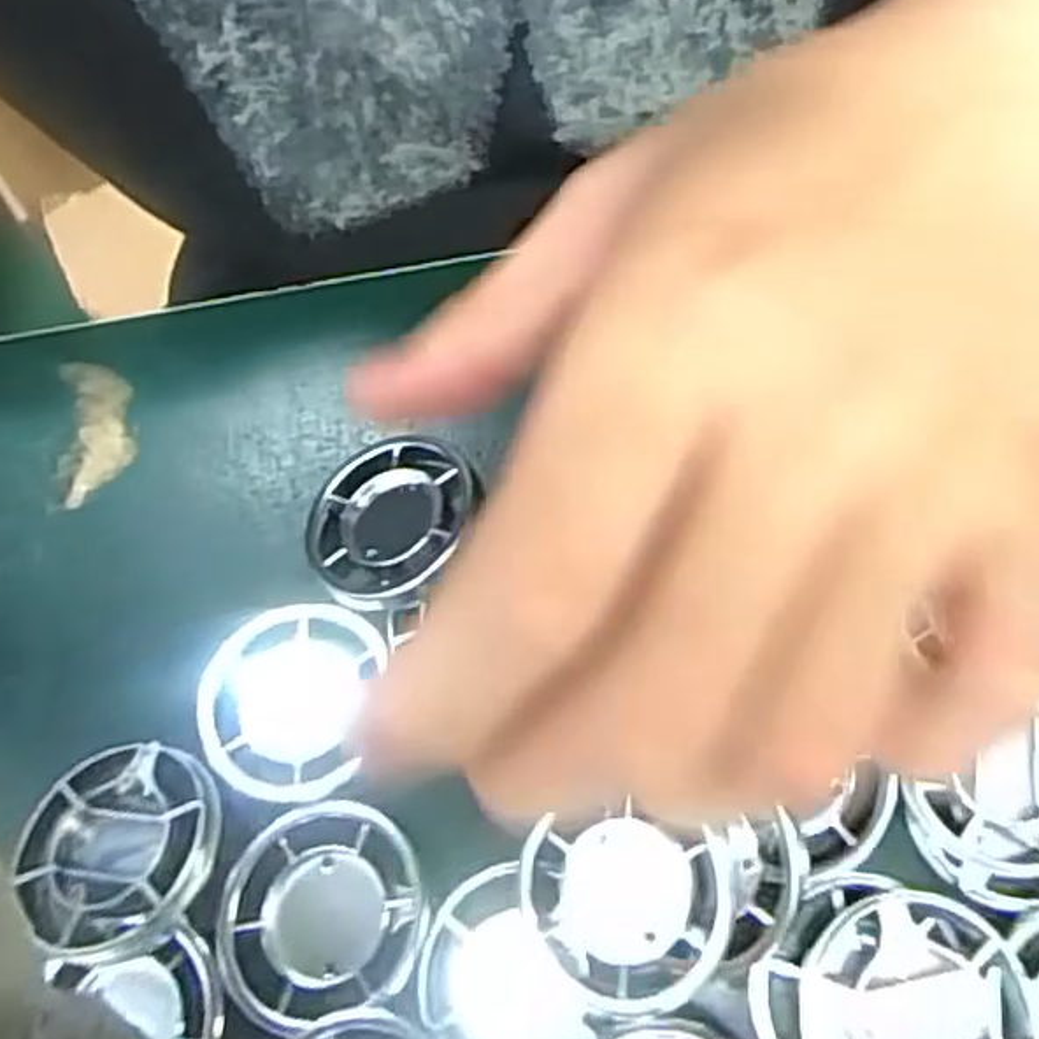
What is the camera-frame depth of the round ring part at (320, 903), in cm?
19.7
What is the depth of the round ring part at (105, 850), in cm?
19.9
